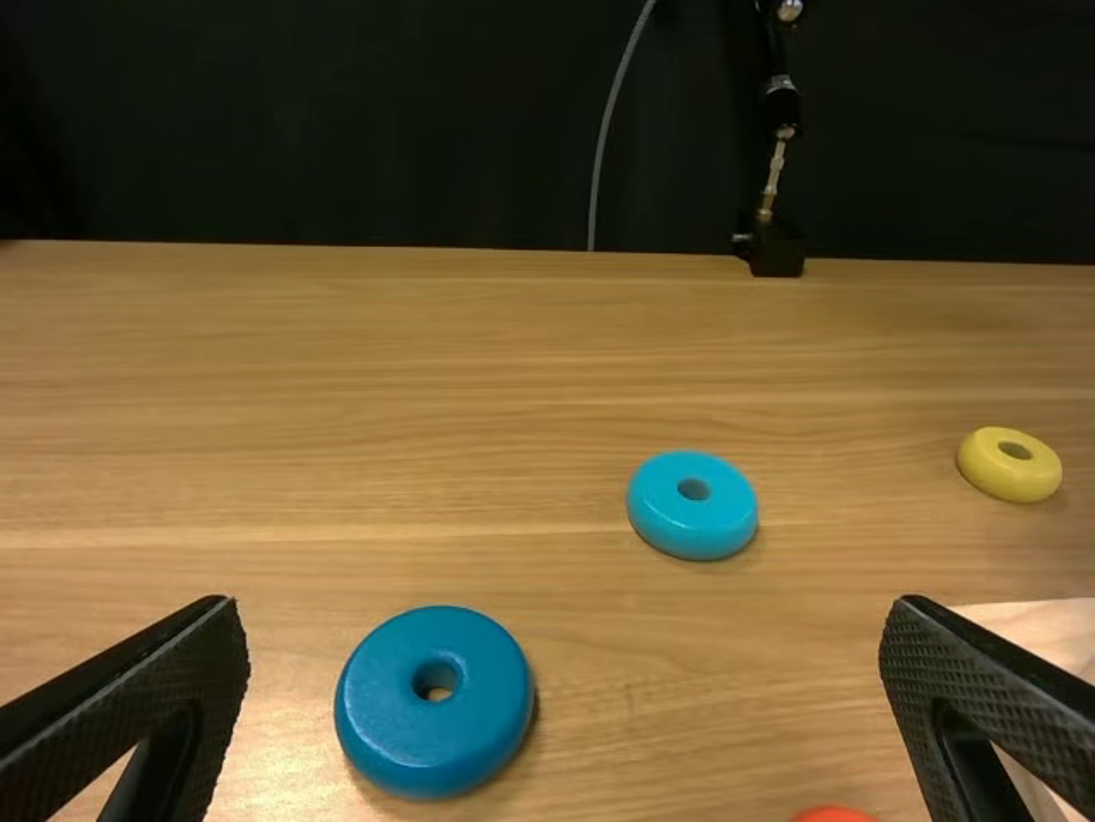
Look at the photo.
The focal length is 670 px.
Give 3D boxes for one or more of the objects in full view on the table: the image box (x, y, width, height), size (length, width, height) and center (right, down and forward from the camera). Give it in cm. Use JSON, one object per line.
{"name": "dark blue ring", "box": [335, 606, 199, 192], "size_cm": [6.3, 6.1, 2.1], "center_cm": [-3.8, 10.1, 22.9]}

